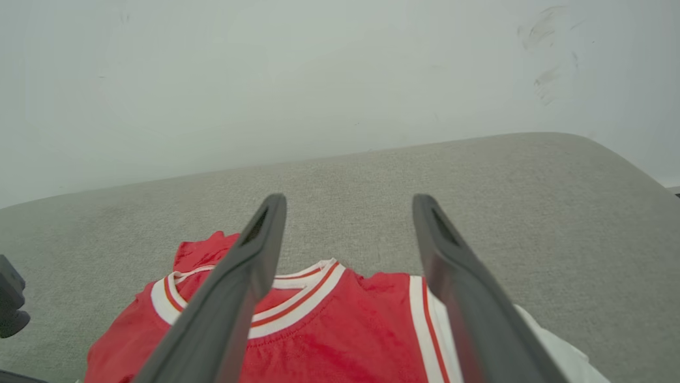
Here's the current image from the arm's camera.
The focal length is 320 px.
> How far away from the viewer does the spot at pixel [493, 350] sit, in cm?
6.2 centimetres
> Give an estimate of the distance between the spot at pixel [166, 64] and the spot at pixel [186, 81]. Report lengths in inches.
1.8 inches
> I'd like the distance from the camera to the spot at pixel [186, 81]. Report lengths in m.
0.614 metres
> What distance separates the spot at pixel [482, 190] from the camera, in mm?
354 millimetres
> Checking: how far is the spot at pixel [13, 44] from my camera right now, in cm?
58.6 centimetres
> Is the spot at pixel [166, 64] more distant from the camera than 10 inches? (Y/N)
Y
